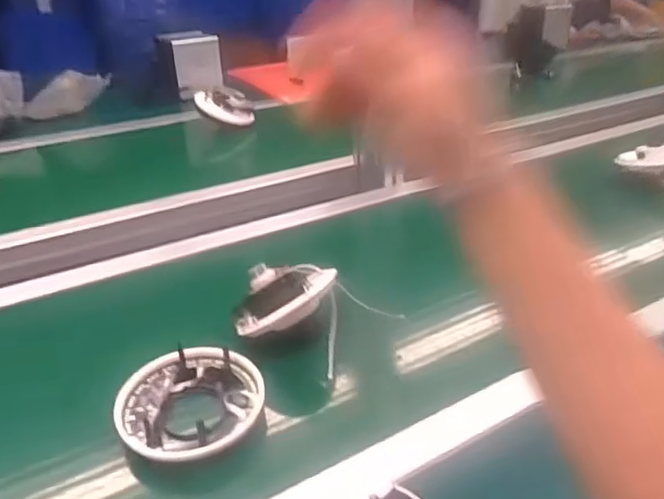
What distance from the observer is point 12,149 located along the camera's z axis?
1230 millimetres

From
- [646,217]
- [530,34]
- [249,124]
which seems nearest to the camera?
[646,217]

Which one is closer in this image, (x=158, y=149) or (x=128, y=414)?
(x=128, y=414)

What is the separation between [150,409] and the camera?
0.532 meters

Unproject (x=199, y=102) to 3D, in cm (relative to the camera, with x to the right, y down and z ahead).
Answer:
(-28.2, -31.2, 118.9)

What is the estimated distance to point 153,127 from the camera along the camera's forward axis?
4.015 ft

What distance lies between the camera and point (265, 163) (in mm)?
1209

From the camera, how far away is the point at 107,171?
49.23 inches

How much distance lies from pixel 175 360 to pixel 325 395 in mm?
181

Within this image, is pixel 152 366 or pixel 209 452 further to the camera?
pixel 152 366

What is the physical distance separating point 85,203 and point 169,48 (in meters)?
0.416

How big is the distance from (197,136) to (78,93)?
30.1 cm

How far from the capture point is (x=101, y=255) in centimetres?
83.5

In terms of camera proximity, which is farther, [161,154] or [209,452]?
[161,154]

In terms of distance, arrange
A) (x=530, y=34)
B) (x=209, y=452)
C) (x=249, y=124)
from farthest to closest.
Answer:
(x=530, y=34)
(x=249, y=124)
(x=209, y=452)

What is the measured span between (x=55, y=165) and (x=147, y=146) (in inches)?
8.52

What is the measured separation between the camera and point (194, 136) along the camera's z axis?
1.215 meters

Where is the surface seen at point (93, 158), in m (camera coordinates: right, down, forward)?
(-0.525, -0.202, 1.244)

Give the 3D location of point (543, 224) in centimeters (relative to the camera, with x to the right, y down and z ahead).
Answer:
(11.0, -1.3, 29.1)

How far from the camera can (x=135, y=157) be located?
124.2cm

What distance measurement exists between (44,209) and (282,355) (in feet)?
2.888

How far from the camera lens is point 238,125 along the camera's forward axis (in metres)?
1.186

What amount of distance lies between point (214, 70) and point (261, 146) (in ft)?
0.902
